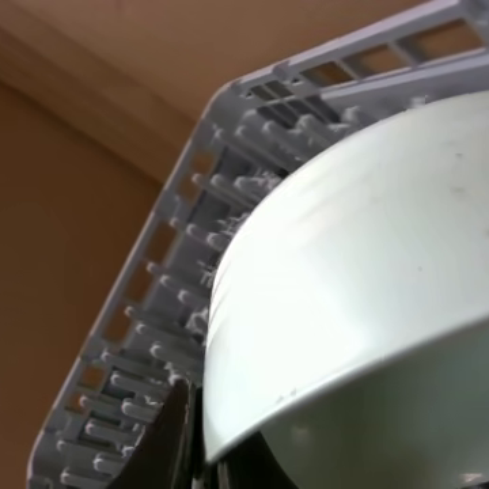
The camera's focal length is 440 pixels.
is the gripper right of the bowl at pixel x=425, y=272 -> no
